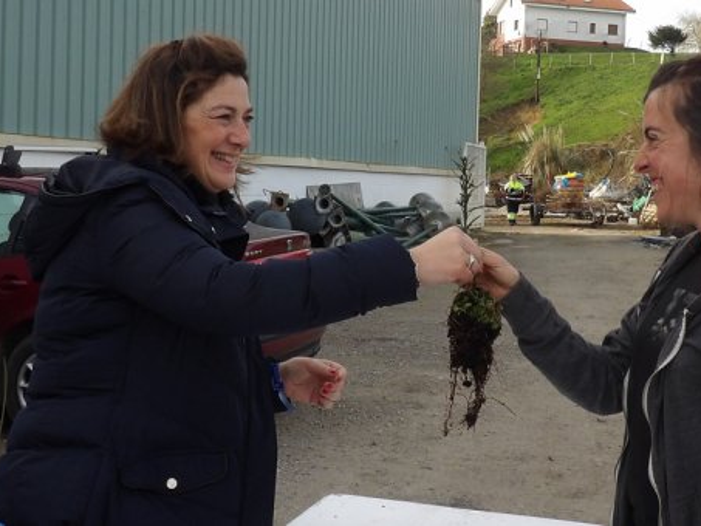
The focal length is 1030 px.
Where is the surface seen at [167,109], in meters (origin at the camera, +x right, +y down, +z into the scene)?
(-0.37, -0.31, 2.11)

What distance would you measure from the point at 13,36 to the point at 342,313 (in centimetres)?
1023

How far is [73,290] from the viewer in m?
2.02

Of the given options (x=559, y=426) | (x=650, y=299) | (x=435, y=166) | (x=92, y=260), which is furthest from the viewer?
(x=435, y=166)

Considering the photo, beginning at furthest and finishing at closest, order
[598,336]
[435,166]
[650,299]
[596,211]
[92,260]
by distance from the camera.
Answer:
[596,211], [435,166], [598,336], [650,299], [92,260]

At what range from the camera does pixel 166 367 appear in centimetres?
199

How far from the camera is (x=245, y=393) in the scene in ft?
6.95

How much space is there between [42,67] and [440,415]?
22.2ft

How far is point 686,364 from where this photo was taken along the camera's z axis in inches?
76.0

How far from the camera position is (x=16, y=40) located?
442 inches

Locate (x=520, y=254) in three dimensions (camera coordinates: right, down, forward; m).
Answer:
(3.49, -0.17, 21.04)

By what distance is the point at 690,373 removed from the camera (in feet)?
6.30

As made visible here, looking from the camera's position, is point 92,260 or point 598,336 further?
point 598,336

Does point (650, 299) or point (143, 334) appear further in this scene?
point (650, 299)

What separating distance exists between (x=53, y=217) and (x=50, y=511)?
1.83 feet

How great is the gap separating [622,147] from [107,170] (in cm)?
4909

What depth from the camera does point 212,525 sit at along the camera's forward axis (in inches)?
79.3

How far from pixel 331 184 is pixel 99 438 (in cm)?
1760

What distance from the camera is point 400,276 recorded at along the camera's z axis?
1.96 meters

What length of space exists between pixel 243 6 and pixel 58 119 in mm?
5141

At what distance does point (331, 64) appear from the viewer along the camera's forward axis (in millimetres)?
19280

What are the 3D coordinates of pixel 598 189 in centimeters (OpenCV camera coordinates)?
(874, -259, 3614)

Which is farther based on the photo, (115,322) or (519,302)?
(519,302)
